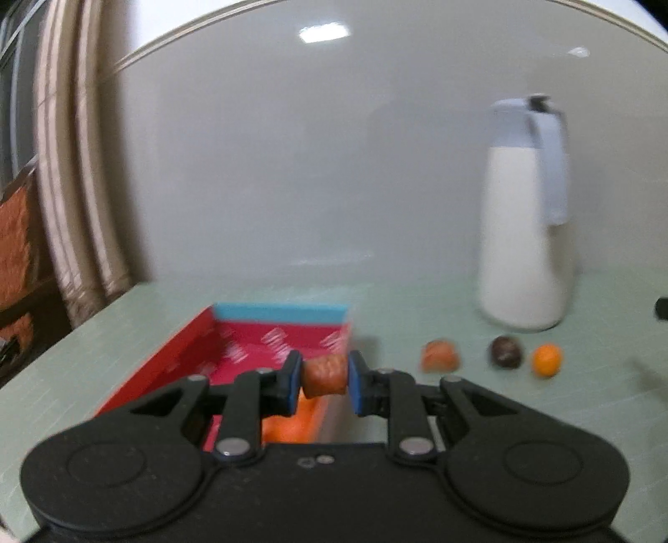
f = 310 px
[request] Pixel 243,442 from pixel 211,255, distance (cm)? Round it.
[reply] Roughly 58 cm
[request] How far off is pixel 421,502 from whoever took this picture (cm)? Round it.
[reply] Roughly 4 cm
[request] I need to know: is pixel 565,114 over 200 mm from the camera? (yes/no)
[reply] Yes
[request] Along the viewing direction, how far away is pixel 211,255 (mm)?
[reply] Roughly 597 mm
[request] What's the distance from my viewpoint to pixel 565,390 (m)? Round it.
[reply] Roughly 0.21 m
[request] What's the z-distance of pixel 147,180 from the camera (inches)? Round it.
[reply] Roughly 22 in
